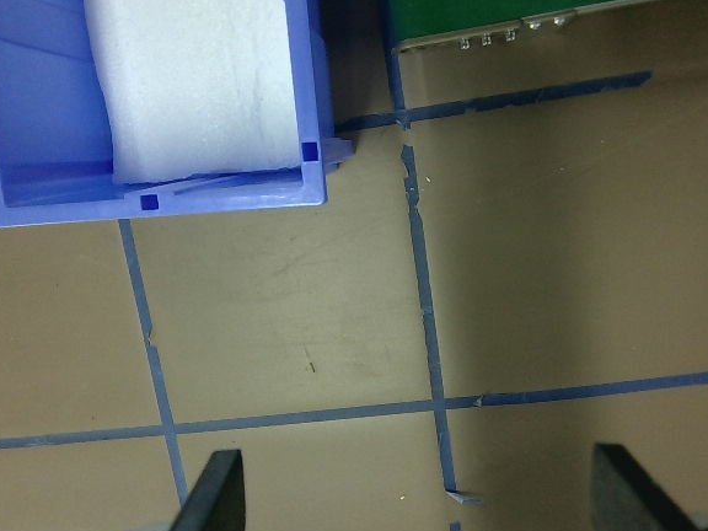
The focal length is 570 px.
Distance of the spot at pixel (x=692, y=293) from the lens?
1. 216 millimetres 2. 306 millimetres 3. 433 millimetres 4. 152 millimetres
3.
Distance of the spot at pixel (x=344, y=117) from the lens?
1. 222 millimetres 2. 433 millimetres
2.
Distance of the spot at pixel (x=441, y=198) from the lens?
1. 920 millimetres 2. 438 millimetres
2.
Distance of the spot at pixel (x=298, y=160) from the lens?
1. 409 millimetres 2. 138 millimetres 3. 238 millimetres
1.
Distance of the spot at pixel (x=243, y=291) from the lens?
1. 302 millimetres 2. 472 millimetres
2.
